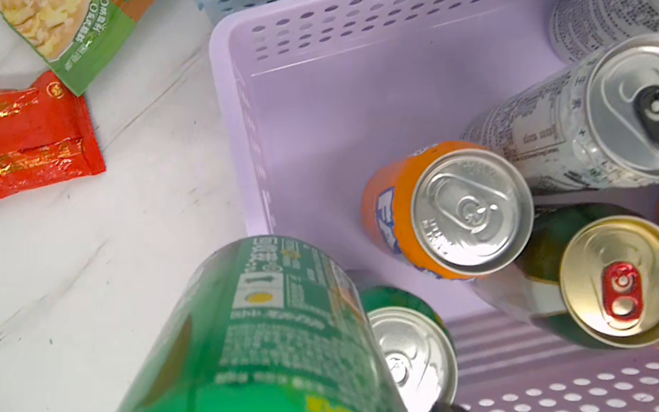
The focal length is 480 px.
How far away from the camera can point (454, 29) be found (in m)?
0.350

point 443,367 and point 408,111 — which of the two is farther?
point 408,111

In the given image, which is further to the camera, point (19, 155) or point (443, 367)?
point (19, 155)

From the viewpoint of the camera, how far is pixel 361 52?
13.48 inches

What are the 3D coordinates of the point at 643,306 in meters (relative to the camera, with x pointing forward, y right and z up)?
(0.246, 0.130, -0.039)

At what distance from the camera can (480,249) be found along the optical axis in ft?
0.790

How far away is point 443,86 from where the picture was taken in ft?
1.146

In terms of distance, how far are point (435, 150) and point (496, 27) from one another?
0.154 metres

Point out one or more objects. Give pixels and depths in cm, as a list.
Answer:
- green can (254, 369): 7.3 cm
- red packet (25, 136): 29.4 cm

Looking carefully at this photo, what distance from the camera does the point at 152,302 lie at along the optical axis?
12.88 inches

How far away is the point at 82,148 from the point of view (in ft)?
1.020

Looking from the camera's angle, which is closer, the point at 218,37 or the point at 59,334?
the point at 218,37

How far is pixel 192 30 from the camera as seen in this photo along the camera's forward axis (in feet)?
1.075

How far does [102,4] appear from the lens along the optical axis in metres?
0.308

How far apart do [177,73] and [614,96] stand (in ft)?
0.818

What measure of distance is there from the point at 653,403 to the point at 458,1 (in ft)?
0.778

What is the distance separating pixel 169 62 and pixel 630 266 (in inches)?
11.09

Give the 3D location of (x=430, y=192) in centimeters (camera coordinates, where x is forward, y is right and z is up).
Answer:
(23.8, 4.4, 0.7)
